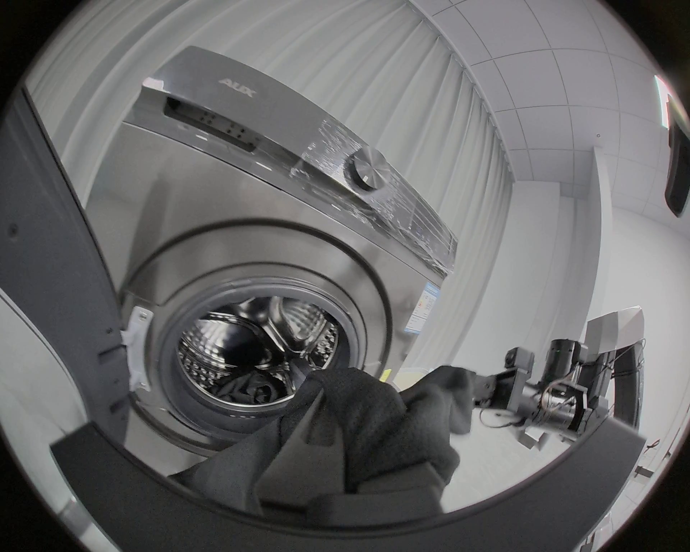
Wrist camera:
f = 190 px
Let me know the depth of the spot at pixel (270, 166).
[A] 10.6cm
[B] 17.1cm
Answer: [B]
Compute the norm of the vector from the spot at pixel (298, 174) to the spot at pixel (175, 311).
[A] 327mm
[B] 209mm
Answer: [B]
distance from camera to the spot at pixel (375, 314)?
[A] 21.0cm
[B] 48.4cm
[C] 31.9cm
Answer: [C]
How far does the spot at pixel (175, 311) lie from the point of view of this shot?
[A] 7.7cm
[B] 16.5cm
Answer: [B]
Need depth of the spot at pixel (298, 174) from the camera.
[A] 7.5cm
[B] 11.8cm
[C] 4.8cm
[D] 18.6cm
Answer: [D]
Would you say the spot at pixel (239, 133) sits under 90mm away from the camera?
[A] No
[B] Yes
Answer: [A]
